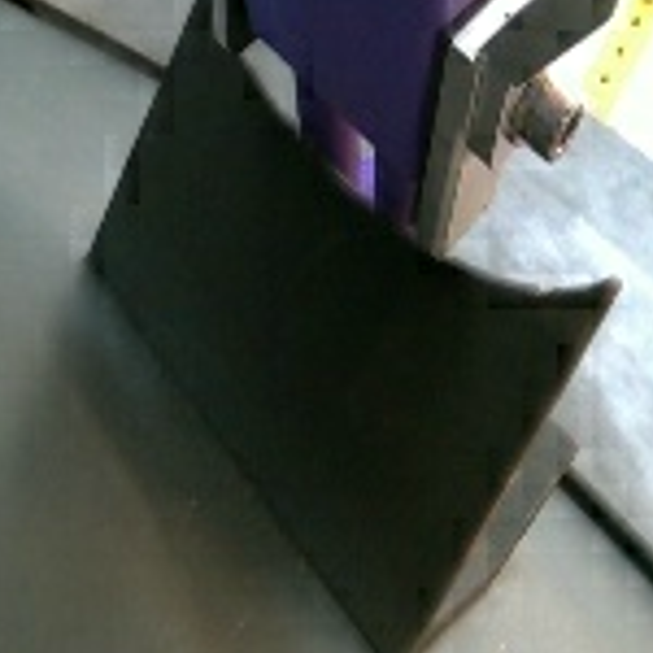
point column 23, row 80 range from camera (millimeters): 274
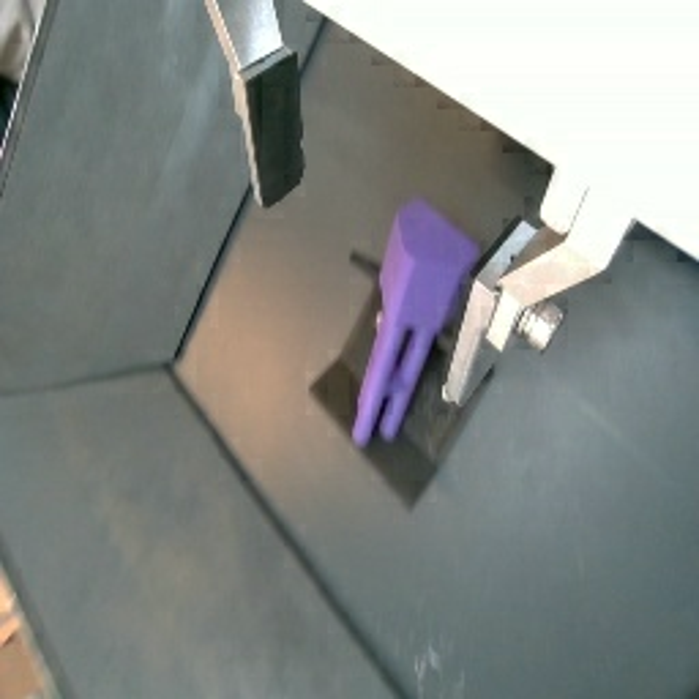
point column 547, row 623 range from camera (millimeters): 334
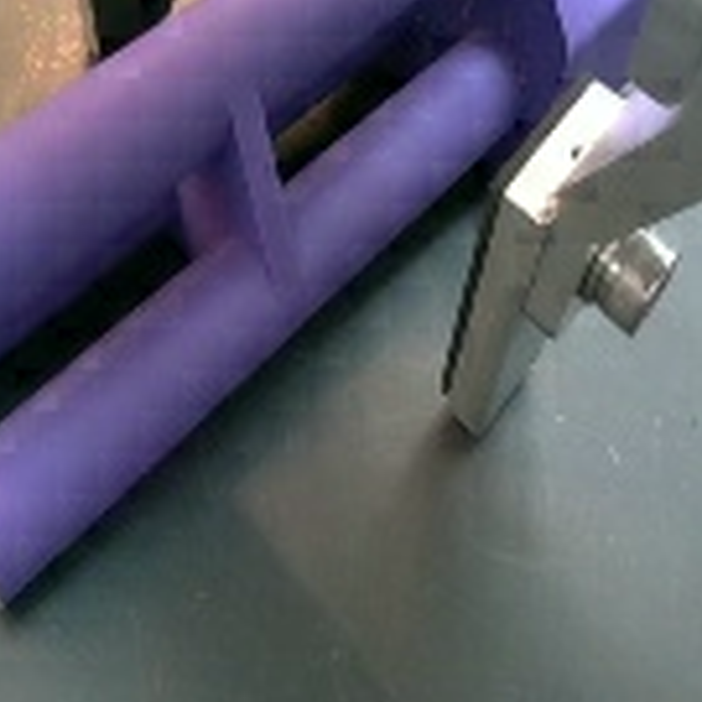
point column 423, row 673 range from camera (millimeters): 114
